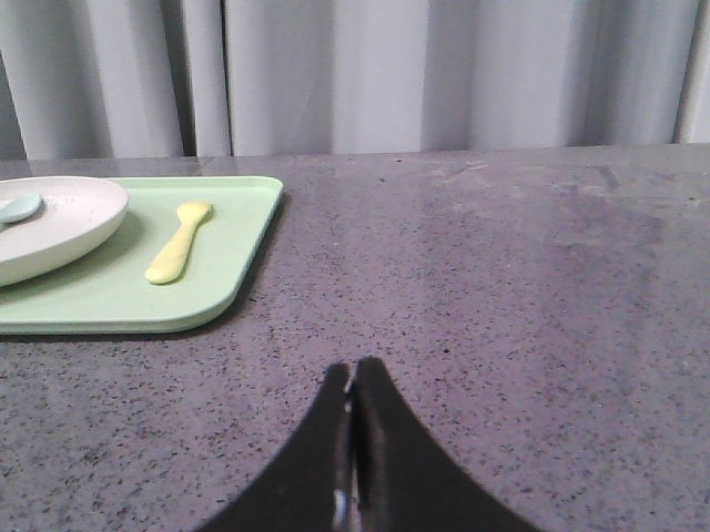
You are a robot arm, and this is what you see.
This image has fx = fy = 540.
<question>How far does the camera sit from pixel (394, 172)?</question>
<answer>0.579 metres.</answer>
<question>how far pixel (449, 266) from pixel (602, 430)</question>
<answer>0.161 metres.</answer>
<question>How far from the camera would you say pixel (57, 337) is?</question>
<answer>0.307 metres.</answer>
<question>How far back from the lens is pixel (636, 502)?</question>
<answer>0.195 metres.</answer>
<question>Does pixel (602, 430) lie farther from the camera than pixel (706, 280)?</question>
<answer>No.</answer>
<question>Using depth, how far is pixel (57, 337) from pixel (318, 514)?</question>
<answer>0.292 metres.</answer>
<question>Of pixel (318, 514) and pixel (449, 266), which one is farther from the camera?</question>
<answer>Pixel (449, 266).</answer>
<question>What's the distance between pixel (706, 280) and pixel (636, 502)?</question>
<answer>0.201 metres.</answer>
